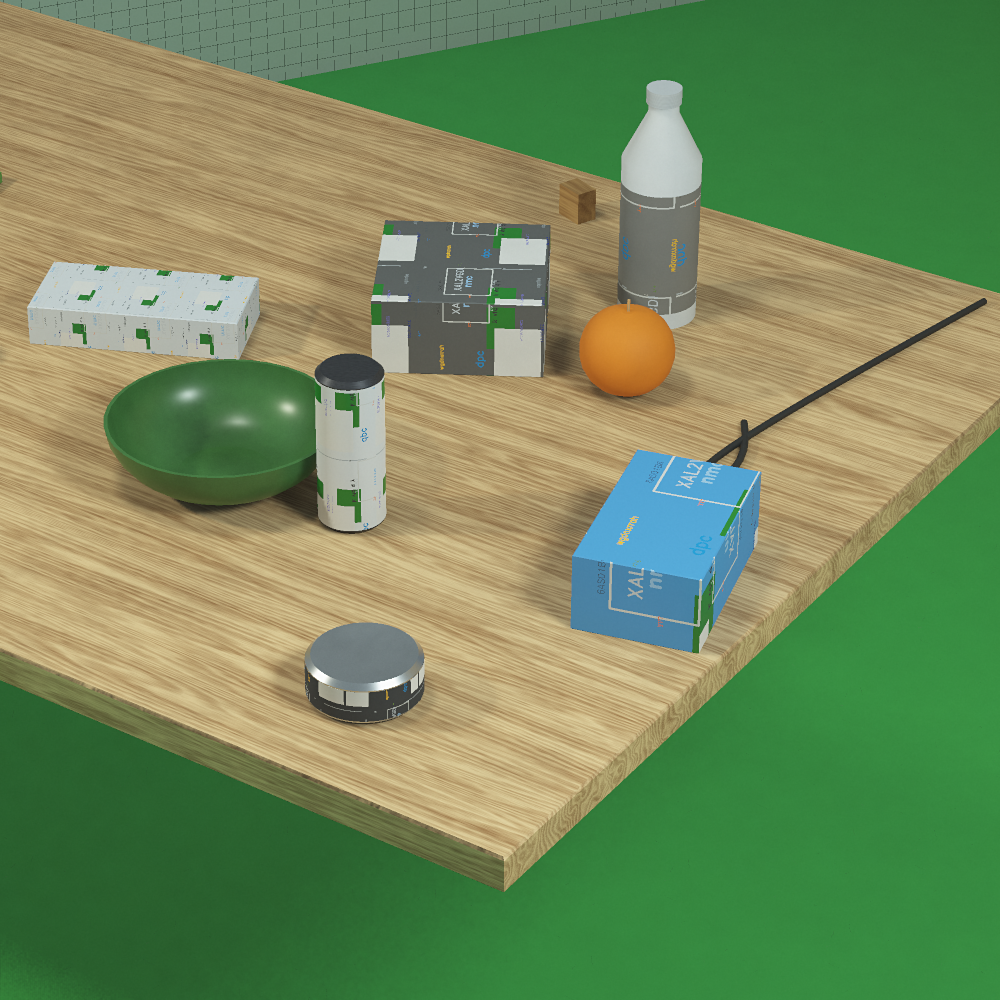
1. Which of the box at (461, 298) and the surface at (740, 675) is at the greater distance from the camera?
the surface at (740, 675)
2. Work out how far the bowl at (216, 430) is from the camera's viewpoint.
~8.6 ft
3. Estimate how far the surface at (642, 301) lies from the bowl at (216, 430) in the physical scene.
~1.3 ft
